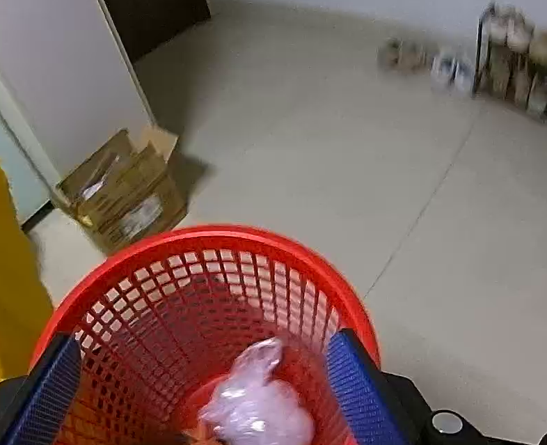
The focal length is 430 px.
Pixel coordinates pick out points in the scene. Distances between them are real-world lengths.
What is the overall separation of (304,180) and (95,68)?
26.18 inches

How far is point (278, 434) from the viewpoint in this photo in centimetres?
30.2

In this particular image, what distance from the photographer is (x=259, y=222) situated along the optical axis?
1.184 m

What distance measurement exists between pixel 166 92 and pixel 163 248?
1616 millimetres

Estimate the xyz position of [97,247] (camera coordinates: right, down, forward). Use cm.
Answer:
(-47.6, 6.8, 109.7)

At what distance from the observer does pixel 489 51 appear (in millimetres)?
1279

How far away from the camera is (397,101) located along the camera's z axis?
4.722 feet

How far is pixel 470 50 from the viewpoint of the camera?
1516mm

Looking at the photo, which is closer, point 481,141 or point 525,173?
point 525,173

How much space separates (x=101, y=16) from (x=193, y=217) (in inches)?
24.53

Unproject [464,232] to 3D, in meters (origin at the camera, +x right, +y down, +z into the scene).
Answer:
(0.506, 0.023, 1.049)

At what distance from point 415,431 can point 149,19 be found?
7.524 ft

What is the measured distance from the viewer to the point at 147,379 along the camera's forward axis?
1.042 feet

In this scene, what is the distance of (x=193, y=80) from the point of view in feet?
5.801

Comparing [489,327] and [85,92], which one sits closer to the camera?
[489,327]

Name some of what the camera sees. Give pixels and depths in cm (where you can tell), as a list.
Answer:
- red mesh waste basket [208,317]
- crumpled clear plastic bag [260,418]
- shoe rack [535,66]: 119.1 cm
- cardboard box [131,184]: 103.6 cm

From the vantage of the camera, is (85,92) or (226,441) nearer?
(226,441)

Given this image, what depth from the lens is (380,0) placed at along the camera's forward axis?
1646 mm
